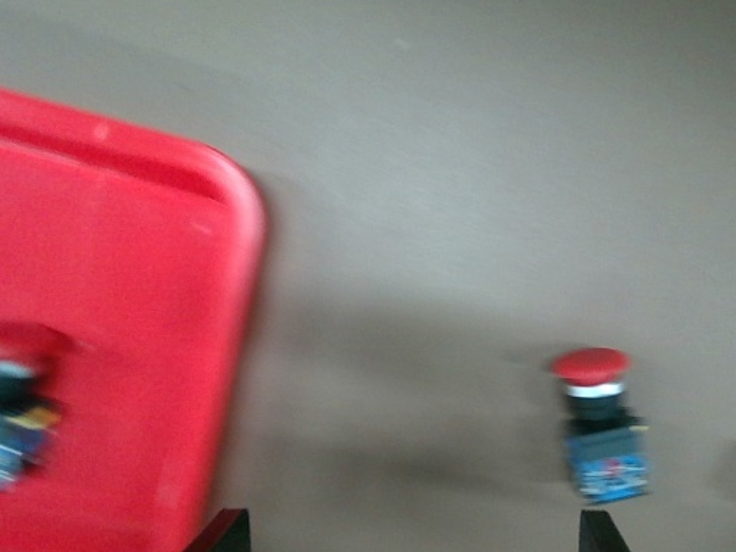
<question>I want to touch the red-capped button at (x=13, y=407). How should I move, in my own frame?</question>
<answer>I'd say 207 millimetres left, 5 millimetres up and 110 millimetres forward.</answer>
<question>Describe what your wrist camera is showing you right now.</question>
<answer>A red plastic tray with a rounded corner sits on a plain grey surface, with a blurry red-topped part lying in it at the edge of the view. Another part with a red cap, a dark body and a blue lower section lies on the bare surface to the right. The dark tips of the gripper show along the bottom, and the picture is somewhat blurred.</answer>
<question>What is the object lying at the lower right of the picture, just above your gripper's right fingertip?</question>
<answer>It looks like a push-button switch with a red mushroom-shaped cap, a dark body and a blue base.</answer>
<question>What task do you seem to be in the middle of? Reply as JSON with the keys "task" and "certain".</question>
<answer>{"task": "moving red-capped push-button switches onto a red tray", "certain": false}</answer>
